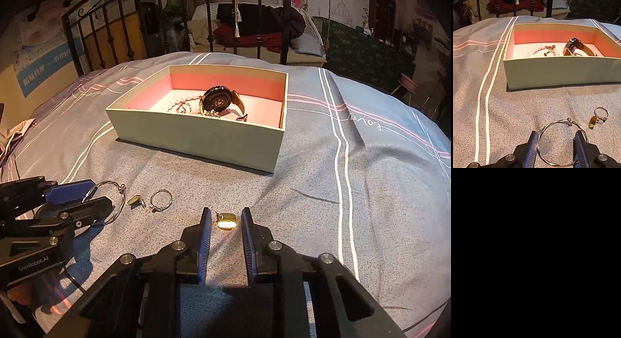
z offset the pale green box at <569, 70> from the surface at <524, 164> - 94 millimetres
farther item, the surface at <522, 153> vs the surface at <509, 136> - the surface at <509, 136>
depth to the surface at <498, 121> - 134 millimetres
the surface at <559, 12> depth estimate - 1238 millimetres
the surface at <573, 27> depth value - 263 millimetres
the surface at <547, 51> distance from viewpoint - 256 millimetres
straight-line distance the surface at <559, 12> to the pale green box at <569, 70> - 1342 millimetres
